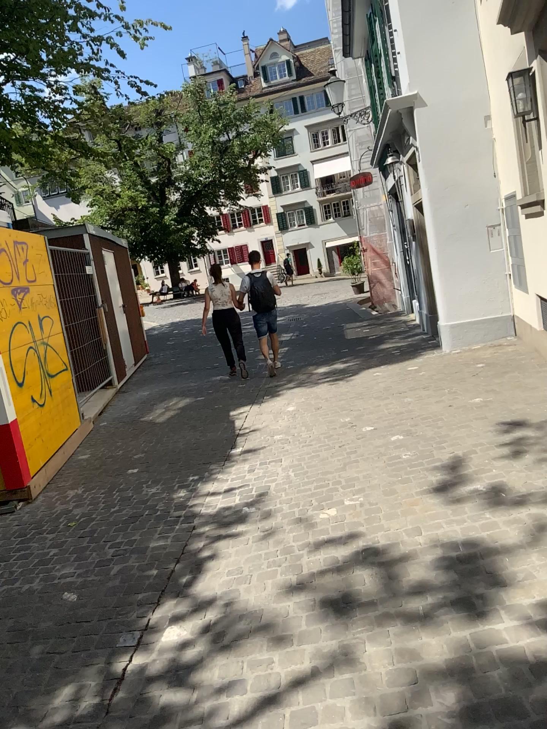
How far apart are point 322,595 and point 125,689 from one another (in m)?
0.85

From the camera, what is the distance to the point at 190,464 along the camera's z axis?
16.1ft

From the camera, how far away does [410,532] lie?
294 centimetres

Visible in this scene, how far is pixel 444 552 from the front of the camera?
2.67 metres

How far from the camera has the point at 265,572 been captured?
2.91m

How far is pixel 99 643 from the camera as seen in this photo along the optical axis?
8.59 feet

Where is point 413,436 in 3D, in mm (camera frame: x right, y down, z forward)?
(980, 519, 4309)

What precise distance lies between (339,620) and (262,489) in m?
1.72

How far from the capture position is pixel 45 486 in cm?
485

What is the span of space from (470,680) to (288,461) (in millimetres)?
2667

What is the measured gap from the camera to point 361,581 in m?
2.62

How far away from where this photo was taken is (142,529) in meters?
3.75

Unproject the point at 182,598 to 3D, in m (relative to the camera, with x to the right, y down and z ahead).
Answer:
(-0.43, 1.11, 2.86)

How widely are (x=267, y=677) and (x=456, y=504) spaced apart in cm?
140

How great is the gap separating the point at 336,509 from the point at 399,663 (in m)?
1.39

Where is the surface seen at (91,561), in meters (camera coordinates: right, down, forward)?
(-1.03, 1.12, 3.43)

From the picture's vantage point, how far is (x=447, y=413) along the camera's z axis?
181 inches
